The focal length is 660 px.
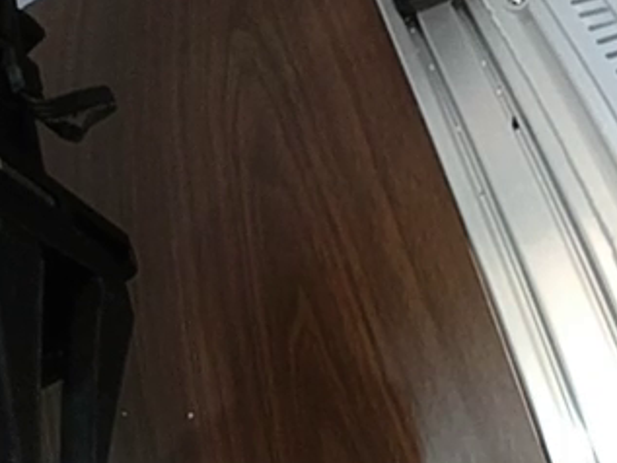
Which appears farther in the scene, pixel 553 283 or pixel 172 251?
pixel 172 251

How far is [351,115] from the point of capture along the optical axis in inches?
13.94

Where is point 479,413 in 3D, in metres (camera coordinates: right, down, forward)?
(0.070, 0.076, 0.259)

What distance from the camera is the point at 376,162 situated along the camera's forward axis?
13.16 inches

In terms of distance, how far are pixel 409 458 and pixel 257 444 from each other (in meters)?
0.073

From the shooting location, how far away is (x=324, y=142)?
0.353 meters

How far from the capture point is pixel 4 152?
144 mm

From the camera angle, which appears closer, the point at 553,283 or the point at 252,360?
the point at 553,283

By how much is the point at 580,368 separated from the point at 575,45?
6.81 inches

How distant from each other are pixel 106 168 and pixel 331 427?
233 millimetres

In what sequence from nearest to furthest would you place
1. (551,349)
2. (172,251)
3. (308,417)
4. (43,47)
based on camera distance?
(551,349) < (308,417) < (172,251) < (43,47)

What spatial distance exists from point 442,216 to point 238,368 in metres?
0.123

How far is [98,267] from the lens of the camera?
0.165 metres

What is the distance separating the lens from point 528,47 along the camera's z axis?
1.076ft

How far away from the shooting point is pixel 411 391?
10.81 inches

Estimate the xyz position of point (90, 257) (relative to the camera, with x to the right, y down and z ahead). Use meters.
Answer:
(-0.056, 0.006, 0.163)

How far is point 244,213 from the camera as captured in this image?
0.354m

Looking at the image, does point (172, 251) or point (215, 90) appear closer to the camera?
point (172, 251)

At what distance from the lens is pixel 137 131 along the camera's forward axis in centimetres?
41.9

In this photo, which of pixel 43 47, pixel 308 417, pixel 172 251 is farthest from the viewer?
pixel 43 47

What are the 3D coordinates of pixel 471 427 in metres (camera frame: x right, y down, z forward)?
(0.067, 0.081, 0.257)

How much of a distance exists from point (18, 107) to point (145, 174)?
0.224m

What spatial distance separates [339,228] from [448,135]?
73 mm
